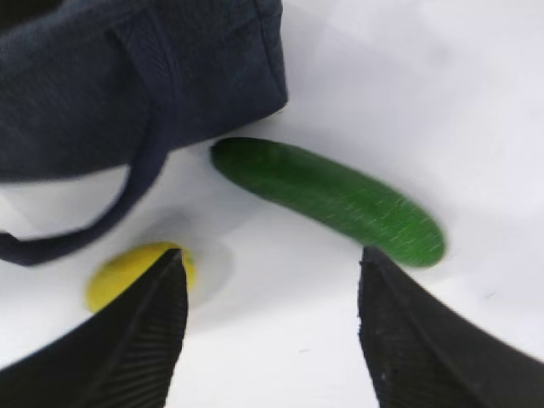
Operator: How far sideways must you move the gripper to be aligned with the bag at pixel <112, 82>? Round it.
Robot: 7 centimetres to the left.
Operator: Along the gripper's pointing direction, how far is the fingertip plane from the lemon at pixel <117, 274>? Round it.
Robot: 11 centimetres.
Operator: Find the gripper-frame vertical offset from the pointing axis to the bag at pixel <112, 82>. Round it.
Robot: 4 centimetres up.
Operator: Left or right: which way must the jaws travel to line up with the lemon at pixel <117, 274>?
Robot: Left.
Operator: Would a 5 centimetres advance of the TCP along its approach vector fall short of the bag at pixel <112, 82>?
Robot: Yes.
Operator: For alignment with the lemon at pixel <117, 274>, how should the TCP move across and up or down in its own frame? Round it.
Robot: 9 centimetres to the left and 8 centimetres down.
